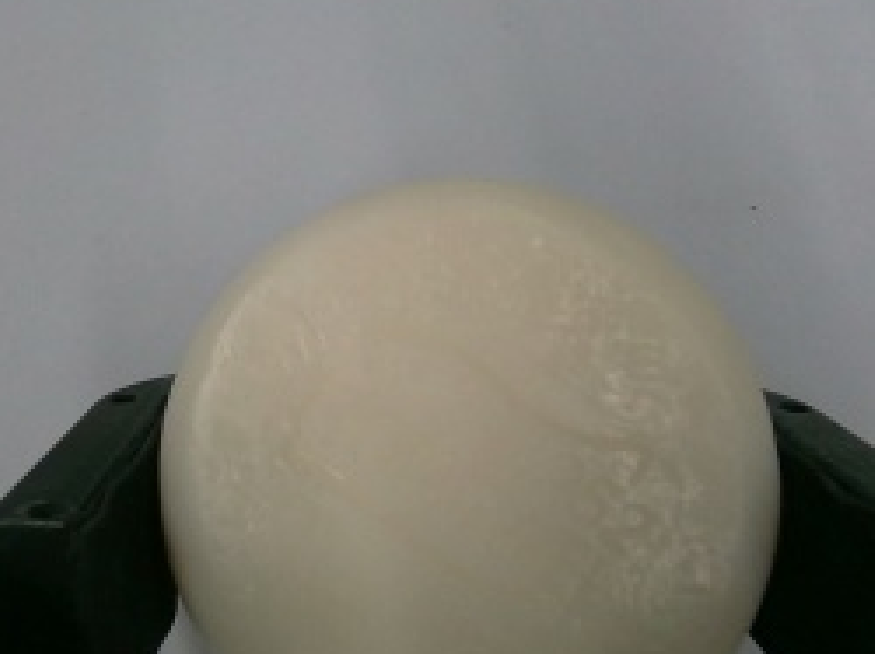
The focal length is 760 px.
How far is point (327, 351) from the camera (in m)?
0.067
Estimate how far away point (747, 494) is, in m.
0.064
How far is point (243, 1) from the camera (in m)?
0.124
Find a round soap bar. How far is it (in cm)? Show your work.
Position in the image: (470, 463)
Opposite edges: (162, 484), (778, 484)
Apparent span = 778 − 162 = 616 px
Real span ≈ 5.4 cm
Depth = focal length × real span ÷ apparent span = 760 × 5.4 ÷ 616 = 6.7 cm
